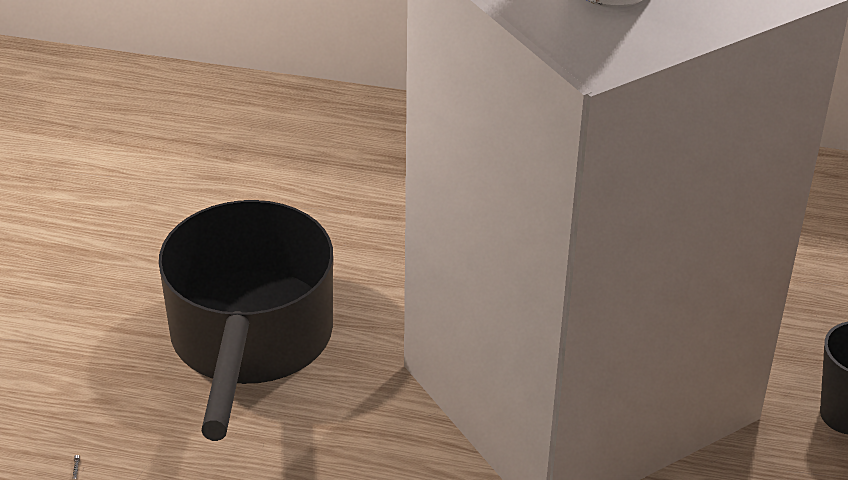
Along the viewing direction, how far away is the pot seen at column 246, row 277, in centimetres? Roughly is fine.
170

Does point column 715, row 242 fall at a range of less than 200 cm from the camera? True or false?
true

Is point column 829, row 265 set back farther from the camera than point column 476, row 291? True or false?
true

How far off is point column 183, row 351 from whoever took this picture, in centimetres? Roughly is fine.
159

